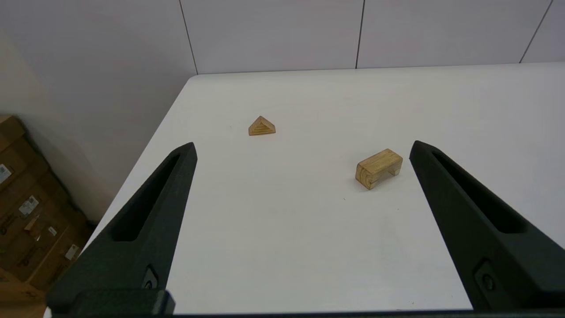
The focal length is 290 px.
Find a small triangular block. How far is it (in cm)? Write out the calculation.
Pixel: (261, 127)
Edge pixels: (249, 126), (272, 123)
Span in pixels = sqrt((272 - 249)**2 + (126 - 123)**2) = 23 px
Real span ~ 4.1 cm
Depth = focal length * real span / span in pixels = 290 * 4.1 / 23 = 51.7 cm
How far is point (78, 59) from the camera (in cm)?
69.5
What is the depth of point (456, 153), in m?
0.45
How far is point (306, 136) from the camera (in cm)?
49.7
